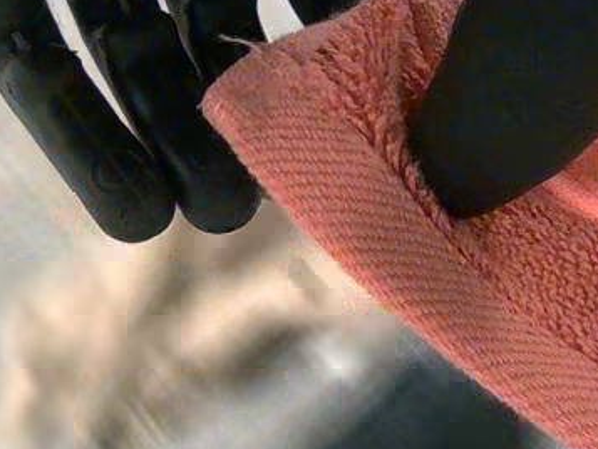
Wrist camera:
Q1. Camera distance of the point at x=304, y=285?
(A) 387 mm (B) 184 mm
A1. A

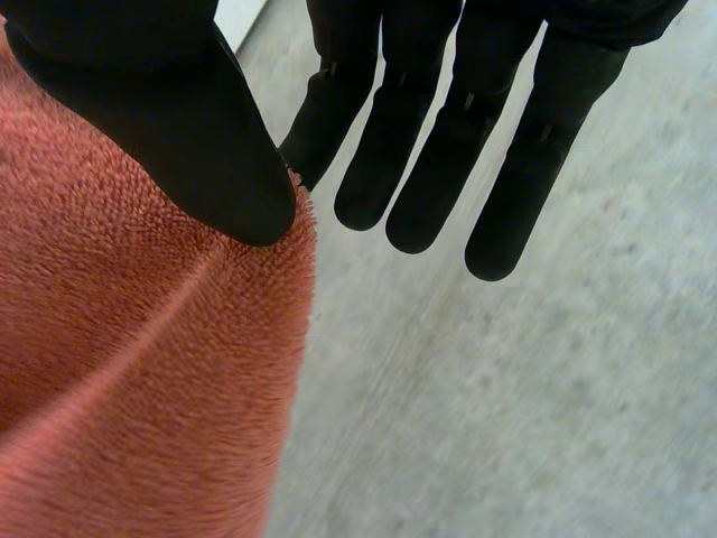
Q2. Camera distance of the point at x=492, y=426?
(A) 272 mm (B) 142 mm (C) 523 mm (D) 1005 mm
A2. C

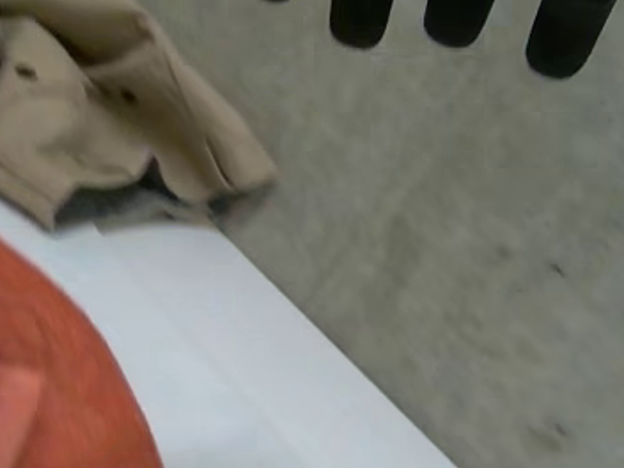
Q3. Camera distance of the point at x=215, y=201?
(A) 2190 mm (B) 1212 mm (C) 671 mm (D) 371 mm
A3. C

